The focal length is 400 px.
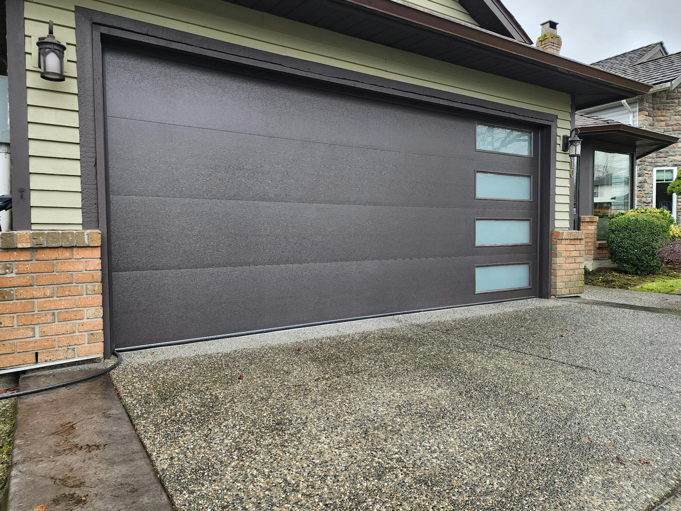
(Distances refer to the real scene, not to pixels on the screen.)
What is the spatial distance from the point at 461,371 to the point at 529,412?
0.66m

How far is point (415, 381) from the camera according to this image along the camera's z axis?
2.61 metres

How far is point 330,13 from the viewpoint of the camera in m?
3.66

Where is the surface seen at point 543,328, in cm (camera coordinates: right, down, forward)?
(204, 73, 405)

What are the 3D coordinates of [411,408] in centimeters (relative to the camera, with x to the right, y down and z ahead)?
(39, 84, 221)

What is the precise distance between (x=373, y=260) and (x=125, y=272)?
7.95 feet

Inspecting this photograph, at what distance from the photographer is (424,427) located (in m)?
2.00

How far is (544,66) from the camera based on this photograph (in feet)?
15.6

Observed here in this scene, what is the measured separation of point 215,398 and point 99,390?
0.73m

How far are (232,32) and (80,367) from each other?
2.92 m

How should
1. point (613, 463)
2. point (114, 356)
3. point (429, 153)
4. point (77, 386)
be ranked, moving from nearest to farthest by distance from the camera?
point (613, 463) → point (77, 386) → point (114, 356) → point (429, 153)

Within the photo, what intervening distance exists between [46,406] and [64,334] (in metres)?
0.74

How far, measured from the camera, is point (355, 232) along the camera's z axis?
434 cm

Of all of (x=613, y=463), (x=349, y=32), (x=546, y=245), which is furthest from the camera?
(x=546, y=245)

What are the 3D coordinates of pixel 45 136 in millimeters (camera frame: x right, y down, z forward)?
(-2033, -823, 2775)

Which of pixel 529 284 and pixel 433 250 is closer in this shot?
pixel 433 250

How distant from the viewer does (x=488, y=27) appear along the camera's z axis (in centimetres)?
557

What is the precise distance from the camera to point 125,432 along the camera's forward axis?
1.90 meters

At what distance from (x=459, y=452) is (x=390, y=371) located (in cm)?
106

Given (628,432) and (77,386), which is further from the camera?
(77,386)

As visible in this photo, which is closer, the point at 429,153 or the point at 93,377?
the point at 93,377

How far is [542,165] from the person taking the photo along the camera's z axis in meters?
5.75

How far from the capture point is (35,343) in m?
2.69
